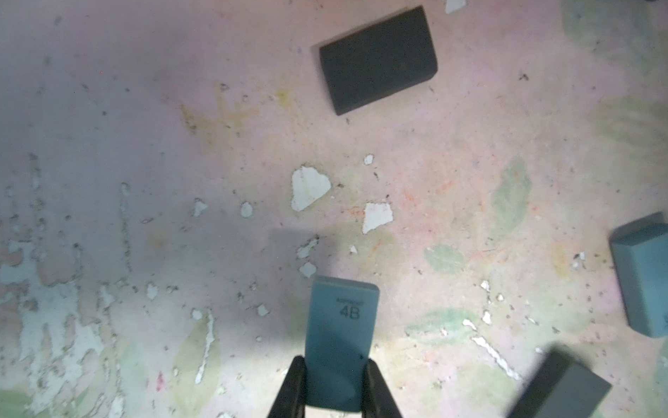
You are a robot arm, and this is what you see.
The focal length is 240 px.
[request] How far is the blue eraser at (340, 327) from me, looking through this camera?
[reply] 0.080 metres.
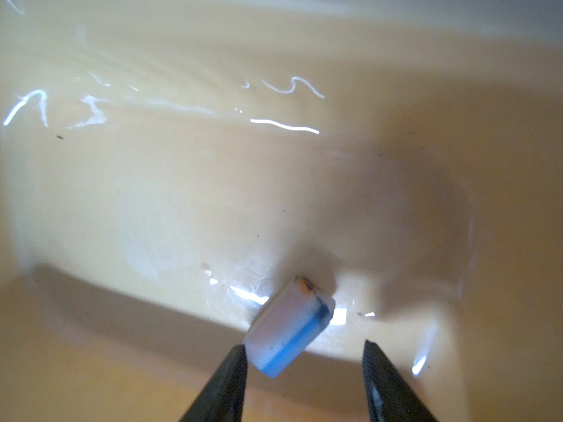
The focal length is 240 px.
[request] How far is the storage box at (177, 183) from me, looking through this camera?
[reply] 0.110 metres.
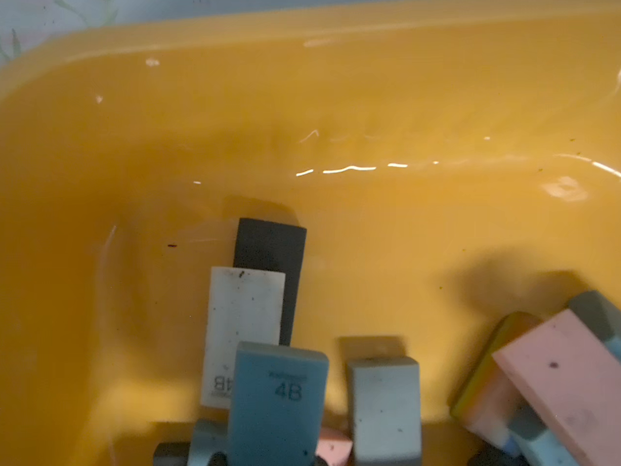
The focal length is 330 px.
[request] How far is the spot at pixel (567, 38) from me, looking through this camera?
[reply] 0.093 metres.
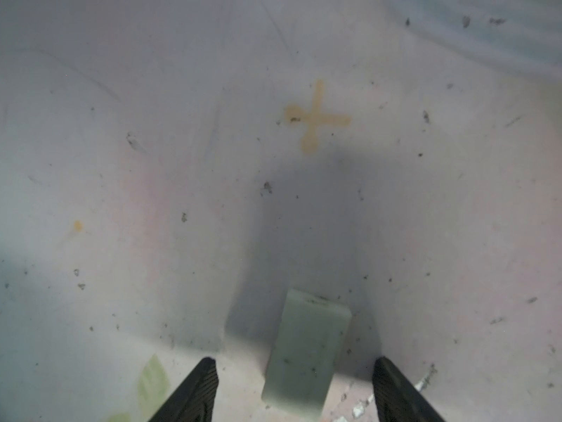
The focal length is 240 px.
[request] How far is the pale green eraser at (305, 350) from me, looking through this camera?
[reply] 0.088 metres.
